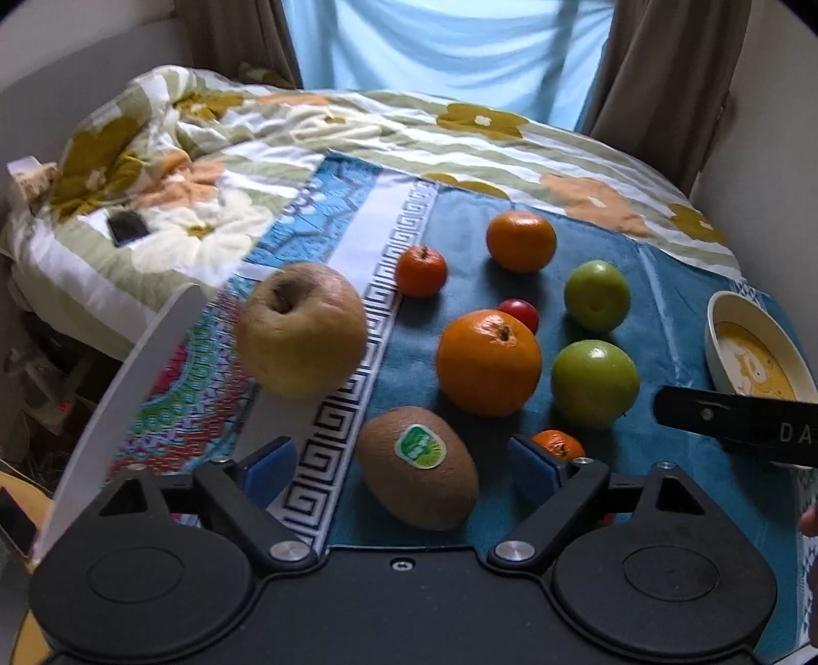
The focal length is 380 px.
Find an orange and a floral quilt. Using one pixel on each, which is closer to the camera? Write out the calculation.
Orange: at (490, 358), depth ≈ 19.0 cm
Floral quilt: at (214, 160), depth ≈ 77.4 cm
Depths: 19.0 < 77.4
Closer: orange
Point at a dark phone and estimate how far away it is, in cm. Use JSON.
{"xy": [126, 225], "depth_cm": 59.8}
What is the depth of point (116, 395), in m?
0.160
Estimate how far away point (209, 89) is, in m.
0.952
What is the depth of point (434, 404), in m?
0.222
